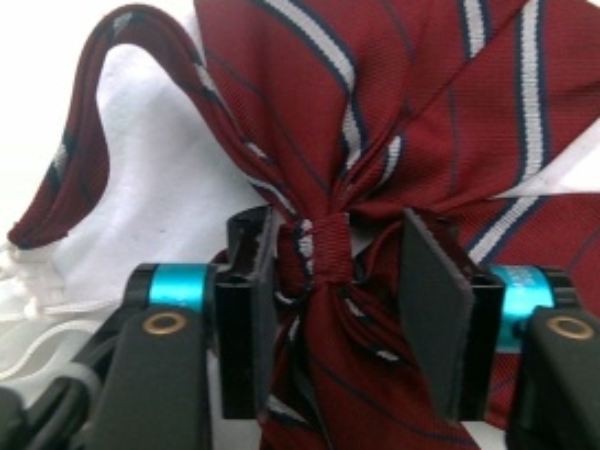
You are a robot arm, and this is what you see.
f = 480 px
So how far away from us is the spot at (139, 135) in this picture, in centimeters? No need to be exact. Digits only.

12

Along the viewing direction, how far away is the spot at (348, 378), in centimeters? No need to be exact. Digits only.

9

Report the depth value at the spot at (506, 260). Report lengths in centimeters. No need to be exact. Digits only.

10

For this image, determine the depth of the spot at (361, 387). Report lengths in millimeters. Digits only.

85

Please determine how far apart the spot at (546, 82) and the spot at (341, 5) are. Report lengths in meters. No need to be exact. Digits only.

0.05

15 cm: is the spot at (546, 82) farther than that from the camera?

no

